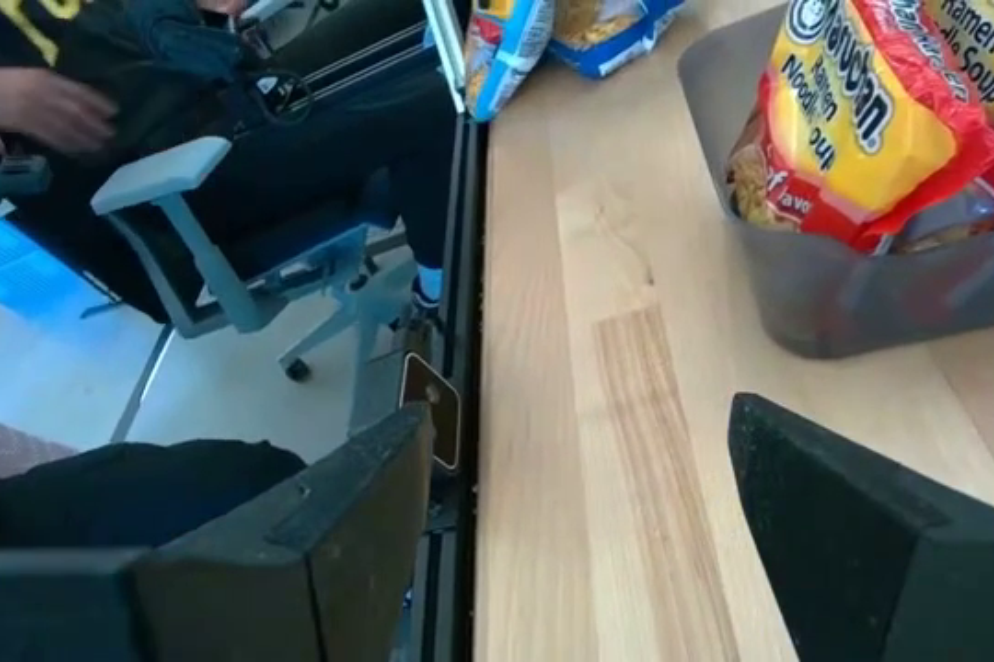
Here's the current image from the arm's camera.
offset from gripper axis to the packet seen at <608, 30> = 5 cm to the right / 11 cm up
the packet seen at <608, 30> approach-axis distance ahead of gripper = 37 cm
